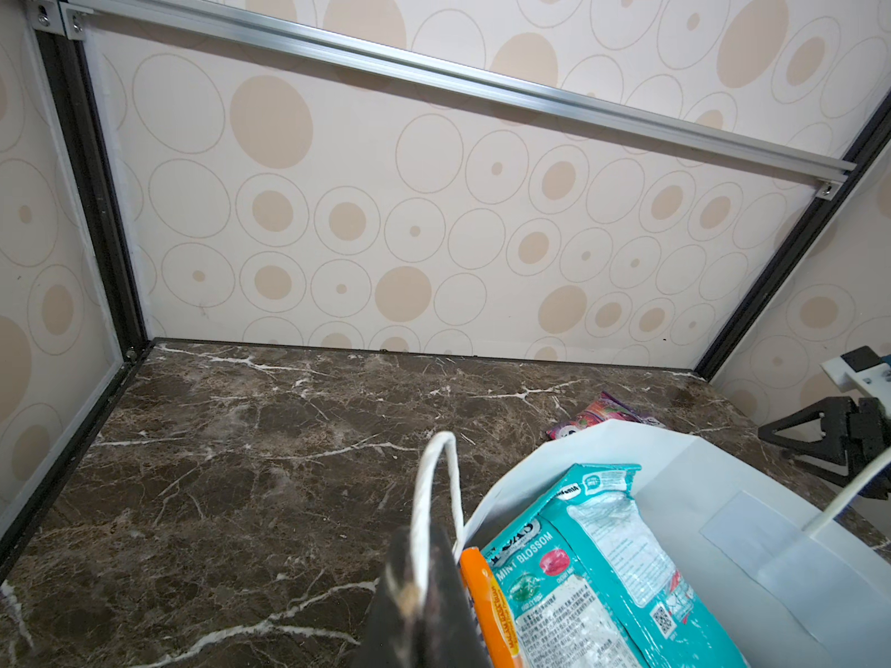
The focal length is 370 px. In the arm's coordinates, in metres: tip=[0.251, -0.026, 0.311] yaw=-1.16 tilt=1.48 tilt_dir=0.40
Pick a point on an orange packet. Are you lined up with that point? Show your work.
Orange packet: at (490, 604)
Going straight down, the gripper lands at: (414, 549)
Error right in the picture: about 0.053 m
Error up in the picture: about 0.032 m, ignoring height (the point only appears below the landing spot because of the viewpoint)
Picture right, in the arm's axes = (cos(yaw), sin(yaw)) = (cos(-1.16), sin(-1.16)) = (0.399, -0.917)
Picture up, in the arm's axes = (-sin(yaw), cos(yaw)) = (0.917, 0.399)
Move = error right * picture right + error up * picture up = 0.053 * (0.399, -0.917) + 0.032 * (0.917, 0.399) = (0.050, -0.036) m
New position = tip + move = (0.251, -0.026) + (0.050, -0.036) = (0.301, -0.062) m
Distance to move = sqrt(0.050^2 + (-0.036)^2) = 0.062 m
Lined up (within 0.02 m)? 0.062 >= 0.02, so no
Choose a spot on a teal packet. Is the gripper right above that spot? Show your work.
Teal packet: at (602, 599)
Going straight down, the gripper lands at: (414, 549)
Error right in the picture: about 0.123 m
Error up in the picture: about 0.047 m, ignoring height (the point only appears below the landing spot because of the viewpoint)
Picture right, in the arm's axes = (cos(yaw), sin(yaw)) = (cos(-1.16), sin(-1.16)) = (0.399, -0.917)
Picture up, in the arm's axes = (-sin(yaw), cos(yaw)) = (0.917, 0.399)
Move = error right * picture right + error up * picture up = 0.123 * (0.399, -0.917) + 0.047 * (0.917, 0.399) = (0.092, -0.094) m
New position = tip + move = (0.251, -0.026) + (0.092, -0.094) = (0.343, -0.120) m
Distance to move = sqrt(0.092^2 + (-0.094)^2) = 0.132 m
Lined up (within 0.02 m)? 0.132 >= 0.02, so no
